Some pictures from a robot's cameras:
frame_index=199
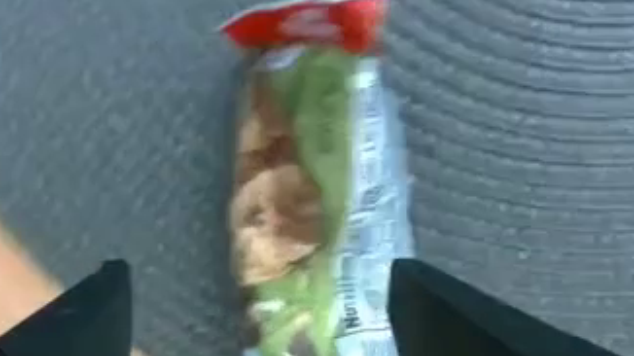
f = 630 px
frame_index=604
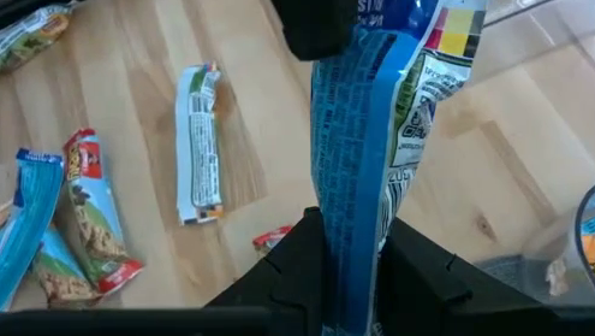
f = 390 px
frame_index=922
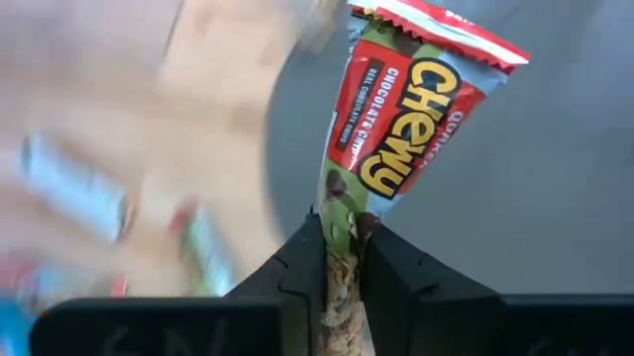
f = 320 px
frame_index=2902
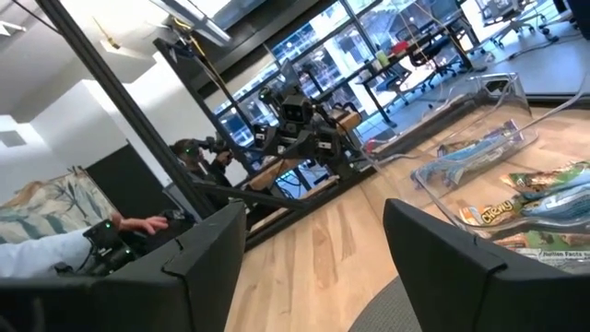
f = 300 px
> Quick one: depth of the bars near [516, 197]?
About 33.0 cm.
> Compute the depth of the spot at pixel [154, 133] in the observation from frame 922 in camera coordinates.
About 30.9 cm.
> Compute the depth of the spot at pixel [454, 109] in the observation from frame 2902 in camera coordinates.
About 74.2 cm.
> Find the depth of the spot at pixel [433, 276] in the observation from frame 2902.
About 7.6 cm.
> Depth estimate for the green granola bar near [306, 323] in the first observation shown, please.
About 13.2 cm.
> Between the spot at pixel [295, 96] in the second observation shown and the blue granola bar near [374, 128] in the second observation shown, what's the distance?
About 25.7 cm.
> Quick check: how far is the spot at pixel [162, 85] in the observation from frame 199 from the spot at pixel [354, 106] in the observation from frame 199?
About 4.9 cm.
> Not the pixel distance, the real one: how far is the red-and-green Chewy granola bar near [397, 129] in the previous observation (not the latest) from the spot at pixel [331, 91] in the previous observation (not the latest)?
About 21.6 cm.
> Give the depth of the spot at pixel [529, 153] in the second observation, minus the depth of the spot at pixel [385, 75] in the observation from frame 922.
19.6 cm.
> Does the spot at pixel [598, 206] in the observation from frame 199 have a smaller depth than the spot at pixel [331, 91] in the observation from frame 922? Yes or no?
Yes.
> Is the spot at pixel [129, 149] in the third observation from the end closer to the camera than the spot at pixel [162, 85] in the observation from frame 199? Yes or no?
No.
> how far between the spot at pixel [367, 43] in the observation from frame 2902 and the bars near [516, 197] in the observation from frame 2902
About 436.6 cm.
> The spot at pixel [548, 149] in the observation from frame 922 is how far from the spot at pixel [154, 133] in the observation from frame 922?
About 34.2 cm.
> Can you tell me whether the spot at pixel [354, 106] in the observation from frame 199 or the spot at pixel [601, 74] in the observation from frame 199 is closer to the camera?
The spot at pixel [354, 106] in the observation from frame 199.
